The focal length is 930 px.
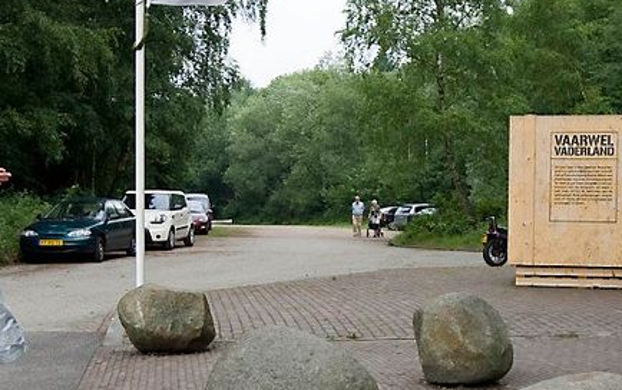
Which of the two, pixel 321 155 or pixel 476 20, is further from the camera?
pixel 321 155

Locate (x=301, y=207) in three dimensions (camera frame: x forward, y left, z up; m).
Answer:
(80.28, 0.68, -1.07)

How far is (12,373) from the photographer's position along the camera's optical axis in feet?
26.1

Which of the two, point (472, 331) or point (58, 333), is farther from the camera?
point (58, 333)

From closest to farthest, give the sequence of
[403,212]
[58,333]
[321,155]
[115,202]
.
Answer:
1. [58,333]
2. [115,202]
3. [403,212]
4. [321,155]

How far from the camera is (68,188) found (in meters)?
32.4

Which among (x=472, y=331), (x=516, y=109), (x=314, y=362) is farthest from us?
(x=516, y=109)

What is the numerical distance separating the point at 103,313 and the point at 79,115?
17308mm

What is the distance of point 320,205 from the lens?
79.5m

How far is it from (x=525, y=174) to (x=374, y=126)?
663 inches

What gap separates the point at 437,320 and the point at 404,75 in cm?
2367

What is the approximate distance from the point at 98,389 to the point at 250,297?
248 inches

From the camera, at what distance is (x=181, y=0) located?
33.8ft

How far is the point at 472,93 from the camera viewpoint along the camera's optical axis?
29.9 metres

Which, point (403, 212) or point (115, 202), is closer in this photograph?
point (115, 202)

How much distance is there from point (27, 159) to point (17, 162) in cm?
100

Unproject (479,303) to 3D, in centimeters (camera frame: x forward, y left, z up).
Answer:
(705, -130, -83)

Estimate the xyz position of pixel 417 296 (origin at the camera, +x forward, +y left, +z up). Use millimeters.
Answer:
(13280, -1547, -1458)

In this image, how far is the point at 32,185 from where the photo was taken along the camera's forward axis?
30.6 meters

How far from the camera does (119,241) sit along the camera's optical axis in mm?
23686

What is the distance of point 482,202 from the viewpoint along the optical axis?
3232 centimetres

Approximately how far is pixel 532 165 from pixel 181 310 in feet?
23.2

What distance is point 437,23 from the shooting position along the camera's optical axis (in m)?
29.7
